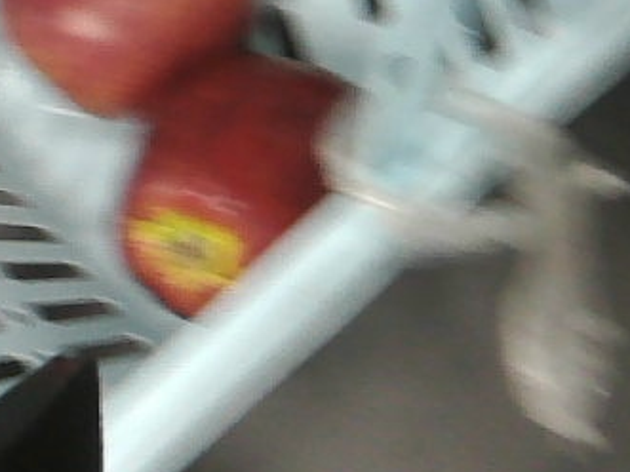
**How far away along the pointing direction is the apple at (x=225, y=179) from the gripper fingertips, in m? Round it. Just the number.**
0.14

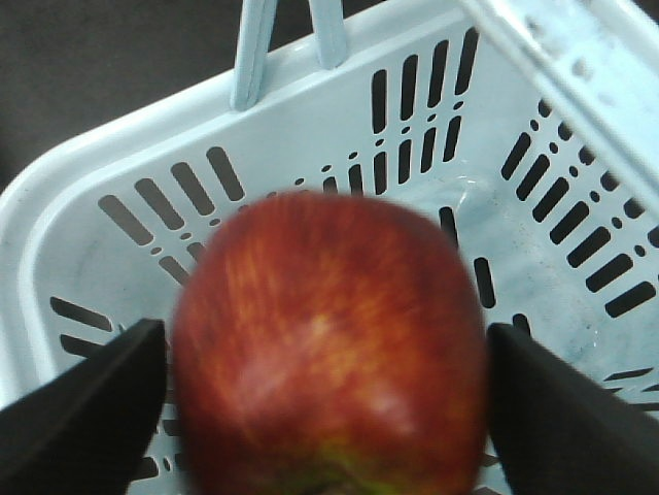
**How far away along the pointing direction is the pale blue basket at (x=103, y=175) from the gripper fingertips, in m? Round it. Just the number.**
0.09

